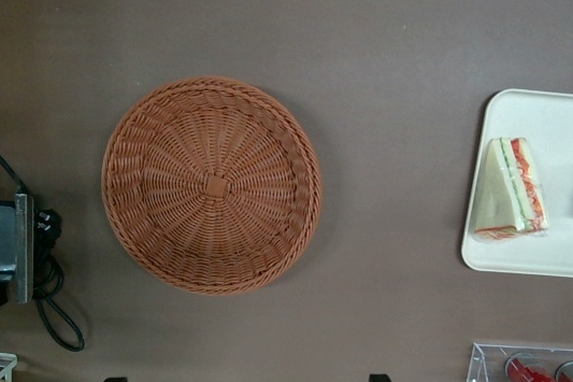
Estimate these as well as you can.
After a horizontal flip of this frame, like a selfie preview, where would the sandwich appear: left or right?
Answer:
left
If someone blew on the sandwich from the side facing the middle of the photo, which way would it drift in the image, right or left?
Answer:
right
If a slot were cut just big enough for the sandwich to pass through lying flat, could the basket at <213, 185> also pass through it?
Answer:
no
